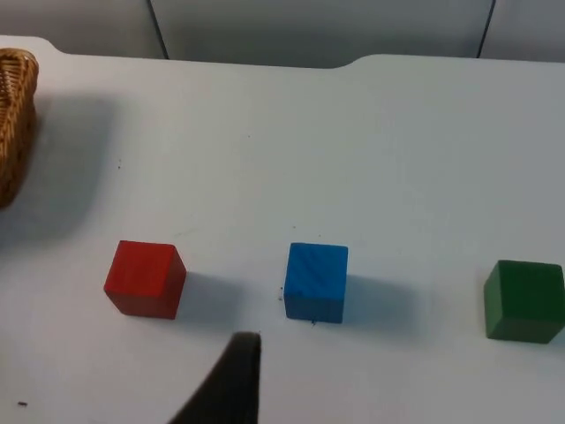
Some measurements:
Input: If you stood in front of the camera, facing it, which way, right or left, would you turn your head to look straight at the red cube seen at (144,284)?
Output: right
Input: If this image were rotated 180 degrees, on which side of the red cube seen at (144,284) would the blue cube seen at (316,268) be, left or right?
Output: left
Input: After mirroring the image left-to-right, would the green cube seen at (524,291) sit to the left or right of the blue cube seen at (316,268)?
Output: left
